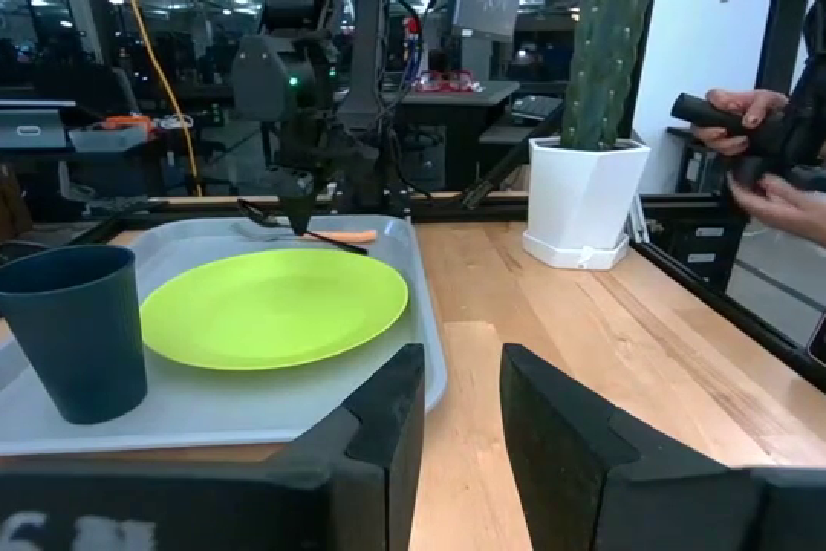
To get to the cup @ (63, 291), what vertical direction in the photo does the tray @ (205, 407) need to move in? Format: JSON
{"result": "up"}
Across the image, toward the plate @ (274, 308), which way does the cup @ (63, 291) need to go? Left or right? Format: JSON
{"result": "right"}
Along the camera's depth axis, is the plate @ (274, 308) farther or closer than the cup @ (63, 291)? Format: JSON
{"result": "farther"}
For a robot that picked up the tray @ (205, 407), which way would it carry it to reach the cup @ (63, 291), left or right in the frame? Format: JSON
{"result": "left"}
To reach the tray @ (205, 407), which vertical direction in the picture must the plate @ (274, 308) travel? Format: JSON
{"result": "down"}
